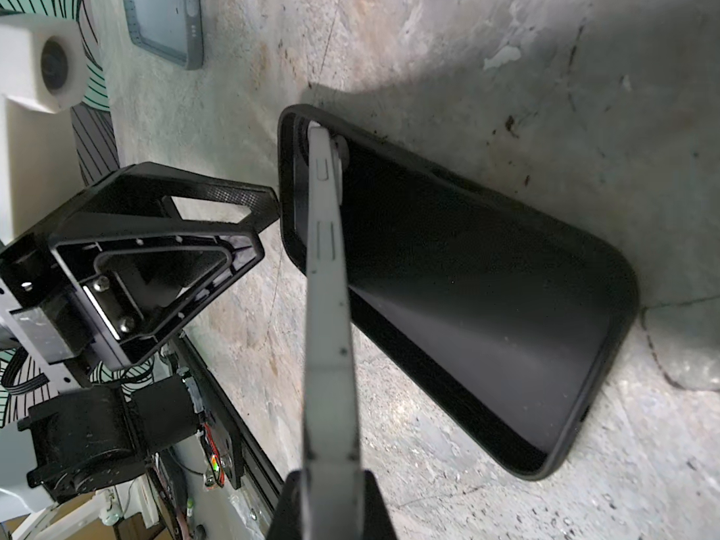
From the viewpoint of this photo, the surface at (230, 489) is 18.5 inches away.
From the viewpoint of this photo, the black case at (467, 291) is 5.5 inches away.
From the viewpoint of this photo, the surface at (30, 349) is 7.0 inches away.
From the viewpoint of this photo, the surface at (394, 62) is 5.8 inches away.
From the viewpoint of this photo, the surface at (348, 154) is 6.6 inches away.
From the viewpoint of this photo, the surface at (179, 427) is 17.3 inches away.
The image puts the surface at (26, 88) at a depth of 6.2 inches.
